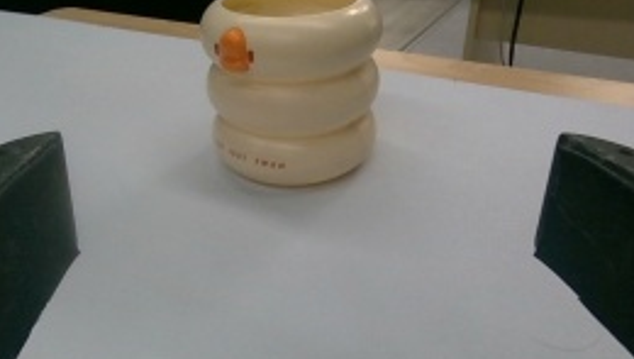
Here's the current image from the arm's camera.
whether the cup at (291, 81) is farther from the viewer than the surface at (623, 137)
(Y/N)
N

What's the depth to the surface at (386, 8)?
306.3 cm

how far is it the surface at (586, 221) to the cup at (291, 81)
20.1 cm

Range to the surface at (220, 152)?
31.8 cm

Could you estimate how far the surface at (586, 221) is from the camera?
9.0 cm

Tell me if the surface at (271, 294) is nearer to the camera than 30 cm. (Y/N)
Y

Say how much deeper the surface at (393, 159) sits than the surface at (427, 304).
10.6 cm

